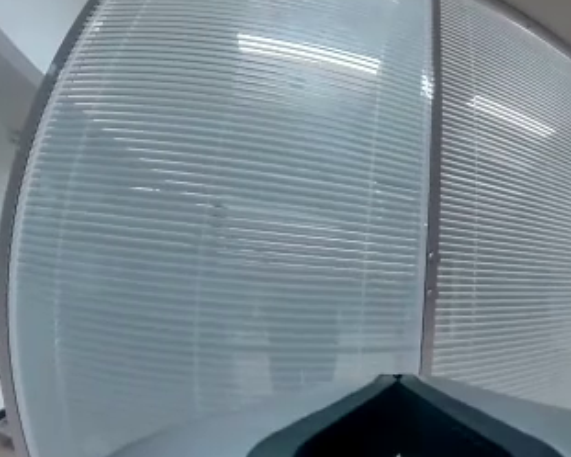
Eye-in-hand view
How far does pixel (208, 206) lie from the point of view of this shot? Around 64.3 centimetres
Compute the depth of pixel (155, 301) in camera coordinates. Around 61.1 centimetres
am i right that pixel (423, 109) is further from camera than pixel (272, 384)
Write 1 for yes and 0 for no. 1
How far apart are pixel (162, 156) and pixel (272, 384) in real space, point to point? Around 55.9 centimetres
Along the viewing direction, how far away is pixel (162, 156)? Around 65.7 centimetres
